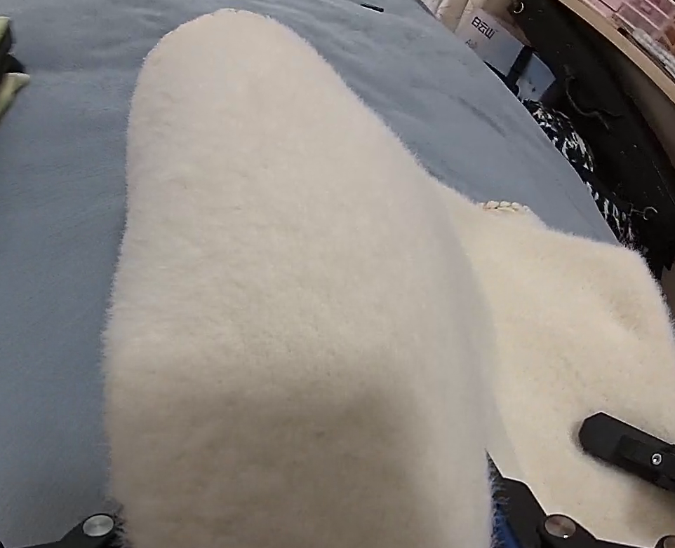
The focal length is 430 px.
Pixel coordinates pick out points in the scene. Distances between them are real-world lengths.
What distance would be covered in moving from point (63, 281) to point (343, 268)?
0.212 meters

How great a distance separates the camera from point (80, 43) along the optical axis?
346 millimetres

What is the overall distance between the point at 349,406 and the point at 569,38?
116.5 cm

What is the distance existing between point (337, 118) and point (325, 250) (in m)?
0.052

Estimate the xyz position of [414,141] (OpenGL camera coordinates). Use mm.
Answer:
(86, 151, -467)

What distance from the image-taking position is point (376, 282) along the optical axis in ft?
0.281

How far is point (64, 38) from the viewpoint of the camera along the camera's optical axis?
341 mm

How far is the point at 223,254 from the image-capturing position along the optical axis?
83mm

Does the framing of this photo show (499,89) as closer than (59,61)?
No

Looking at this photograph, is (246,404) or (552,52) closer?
(246,404)

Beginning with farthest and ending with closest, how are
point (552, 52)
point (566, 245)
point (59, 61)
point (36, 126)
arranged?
point (552, 52)
point (59, 61)
point (36, 126)
point (566, 245)

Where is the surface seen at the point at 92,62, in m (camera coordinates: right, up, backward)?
(-0.234, 0.218, -0.340)

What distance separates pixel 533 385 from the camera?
6.76 inches

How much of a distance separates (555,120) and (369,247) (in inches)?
43.16

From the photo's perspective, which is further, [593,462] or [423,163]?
[423,163]

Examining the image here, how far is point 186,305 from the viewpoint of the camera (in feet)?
0.253

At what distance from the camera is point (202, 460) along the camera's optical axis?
0.063m

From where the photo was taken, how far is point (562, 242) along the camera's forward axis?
22.2 centimetres

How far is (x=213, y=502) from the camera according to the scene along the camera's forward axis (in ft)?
0.195

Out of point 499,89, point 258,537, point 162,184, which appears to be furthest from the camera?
point 499,89

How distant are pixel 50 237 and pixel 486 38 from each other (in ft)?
4.276

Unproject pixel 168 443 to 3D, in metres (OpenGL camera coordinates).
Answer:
(-0.029, -0.028, -0.065)
